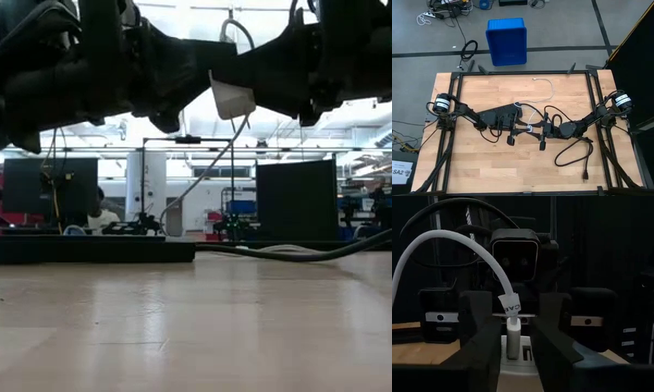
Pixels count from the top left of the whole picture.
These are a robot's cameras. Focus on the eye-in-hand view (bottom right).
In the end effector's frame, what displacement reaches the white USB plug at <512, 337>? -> left: 0.002 meters; down: 0.002 meters; back: 0.011 meters
